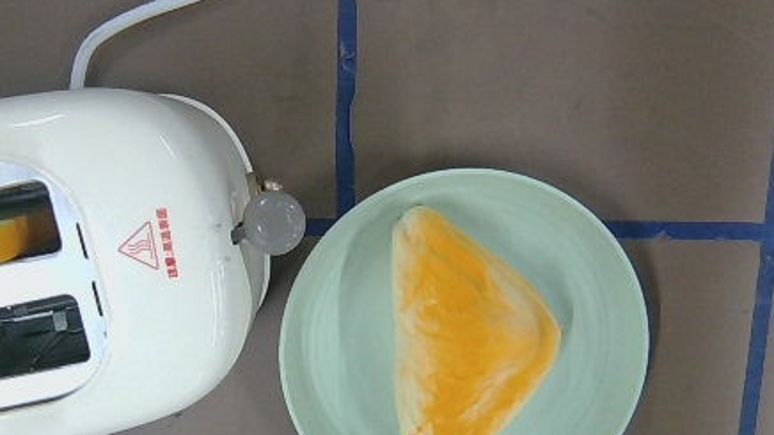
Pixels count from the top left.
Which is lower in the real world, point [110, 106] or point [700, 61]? point [700, 61]
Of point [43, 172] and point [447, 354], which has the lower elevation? point [447, 354]
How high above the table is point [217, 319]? 151 millimetres
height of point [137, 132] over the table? 152 millimetres
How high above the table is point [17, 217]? 142 millimetres
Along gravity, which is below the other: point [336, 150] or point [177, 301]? point [336, 150]
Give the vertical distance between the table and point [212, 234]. 152 millimetres
